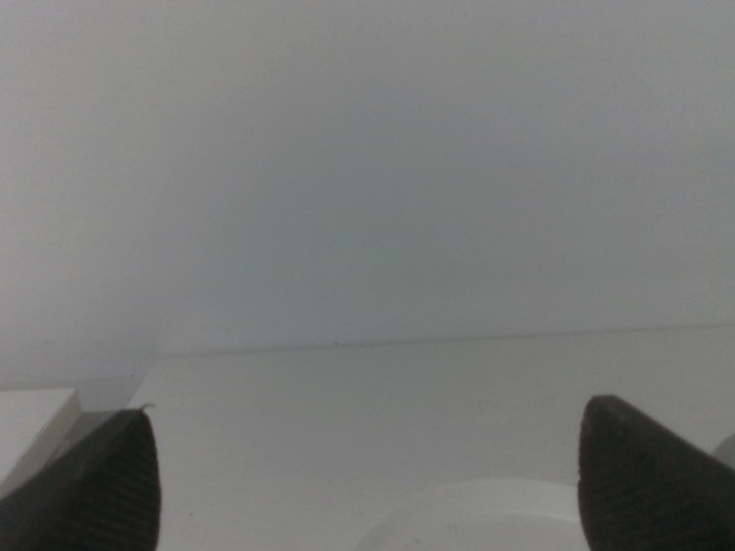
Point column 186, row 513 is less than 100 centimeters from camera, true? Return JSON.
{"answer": true}
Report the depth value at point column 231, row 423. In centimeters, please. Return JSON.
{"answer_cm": 53.4}
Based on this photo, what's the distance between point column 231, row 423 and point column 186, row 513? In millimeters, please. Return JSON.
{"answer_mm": 110}
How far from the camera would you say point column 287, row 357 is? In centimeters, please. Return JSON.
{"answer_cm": 64.0}
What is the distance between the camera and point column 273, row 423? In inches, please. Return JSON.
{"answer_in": 20.9}
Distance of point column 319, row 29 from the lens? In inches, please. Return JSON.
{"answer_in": 22.4}
